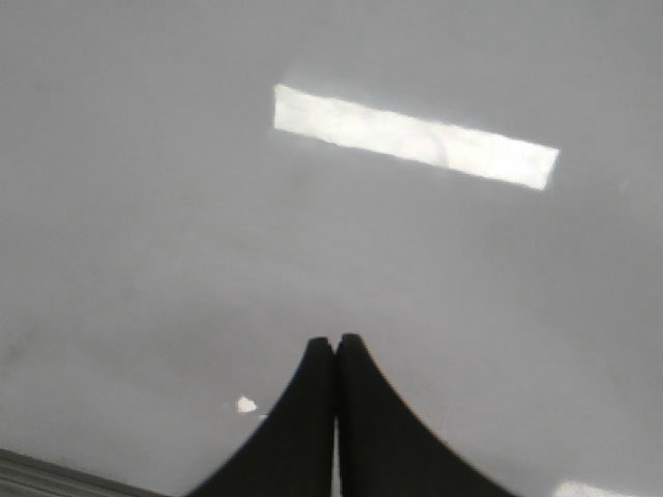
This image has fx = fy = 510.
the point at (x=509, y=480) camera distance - 18.2 centimetres
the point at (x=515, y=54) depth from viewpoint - 22.0 centimetres
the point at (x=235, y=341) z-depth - 19.0 centimetres
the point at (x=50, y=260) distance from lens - 19.6 centimetres
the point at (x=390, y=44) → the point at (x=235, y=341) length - 14.1 centimetres
